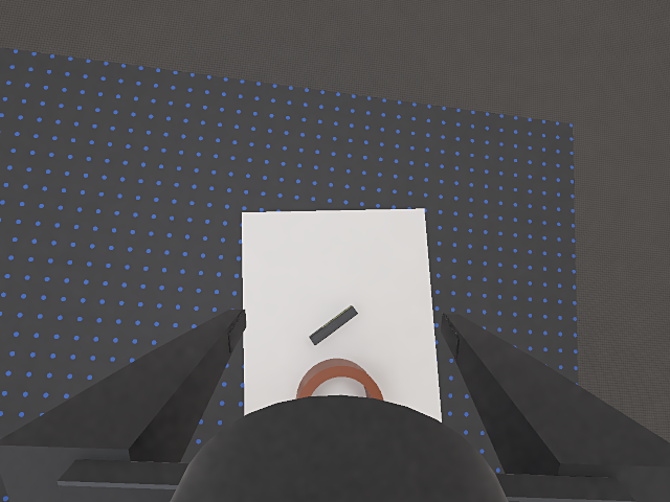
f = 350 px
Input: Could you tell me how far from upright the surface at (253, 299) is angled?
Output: 90 deg
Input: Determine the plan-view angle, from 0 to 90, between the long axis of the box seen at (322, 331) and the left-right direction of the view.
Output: 36 deg
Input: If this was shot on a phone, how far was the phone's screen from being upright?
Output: 80 deg
